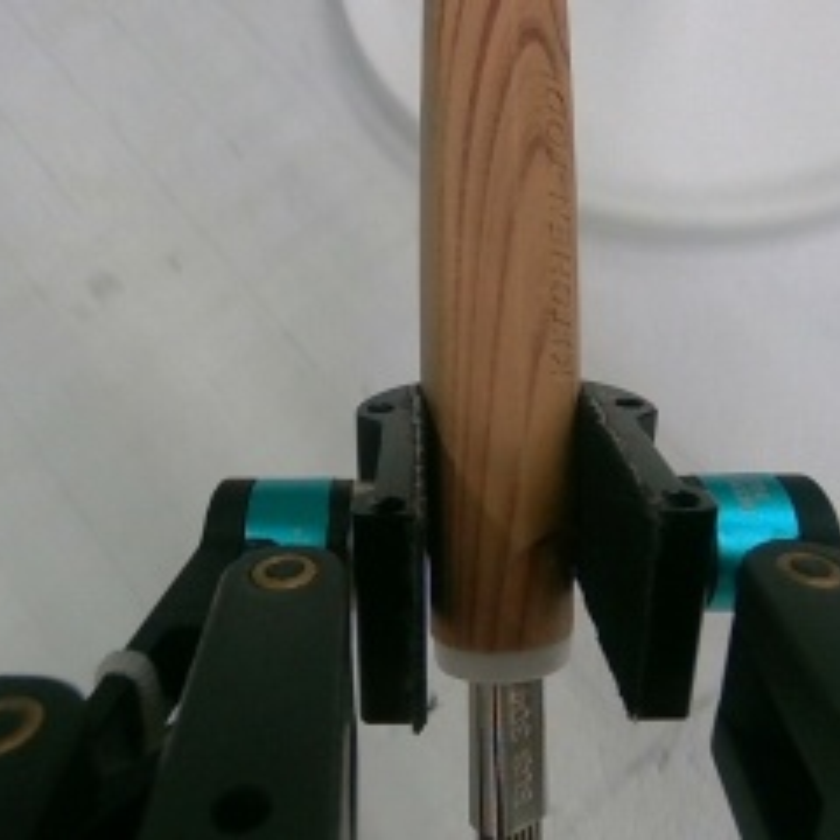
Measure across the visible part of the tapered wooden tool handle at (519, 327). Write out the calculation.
True size ~ 1.9 cm
Opposite edges: (425, 327), (575, 327)
Size in pixels = 575 - 425 = 150 px
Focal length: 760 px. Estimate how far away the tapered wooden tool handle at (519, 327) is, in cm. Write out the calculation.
Distance = focal length * true size / size in pixels = 760 * 1.9 / 150 = 9.6 cm
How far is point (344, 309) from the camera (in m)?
0.20
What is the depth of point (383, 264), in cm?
20.6
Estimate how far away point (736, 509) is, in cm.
7.9
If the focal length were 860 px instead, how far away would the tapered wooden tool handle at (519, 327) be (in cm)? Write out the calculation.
Distance = focal length * true size / size in pixels = 860 * 1.9 / 150 = 10.9 cm
